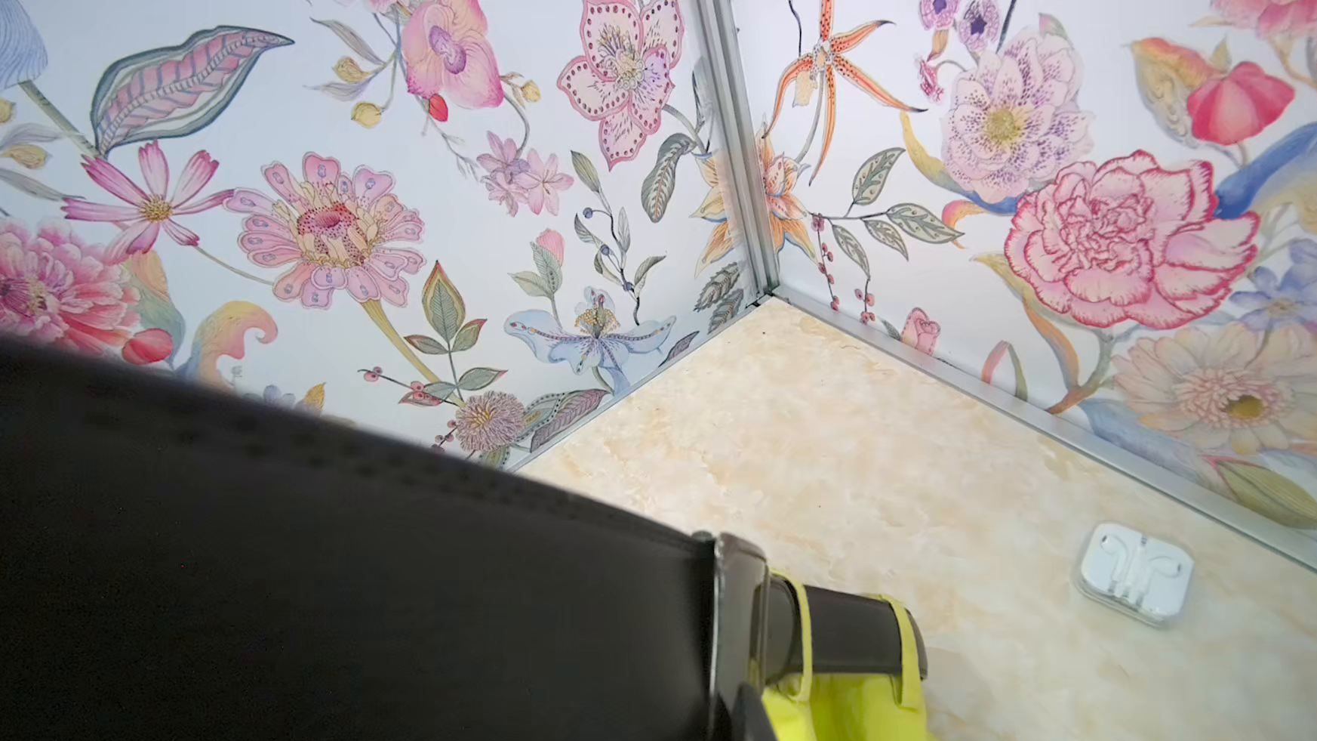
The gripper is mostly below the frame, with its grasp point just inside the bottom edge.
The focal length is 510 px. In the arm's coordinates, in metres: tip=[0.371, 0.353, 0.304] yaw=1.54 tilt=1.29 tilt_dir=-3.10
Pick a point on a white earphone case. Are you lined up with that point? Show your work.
White earphone case: at (1138, 572)
Where the gripper would land if lowered vertically: (711, 723)
Offset right in the picture ≈ 0.238 m
Offset up in the picture ≈ 0.162 m
Picture right, in the arm's axes = (cos(yaw), sin(yaw)) = (cos(1.54), sin(1.54)) = (0.031, 1.000)
Picture up, in the arm's axes = (-sin(yaw), cos(yaw)) = (-1.000, 0.031)
Move = offset right × picture right + offset up × picture up = 0.238 × (0.031, 1.000) + 0.162 × (-1.000, 0.031) = (-0.155, 0.243) m
Target = tip + move = (0.371, 0.353) + (-0.155, 0.243) = (0.216, 0.596) m
Distance to move = √((-0.155)² + 0.243²) = 0.288 m
Lined up (within 0.02 m)? 0.288 ≥ 0.02, so no
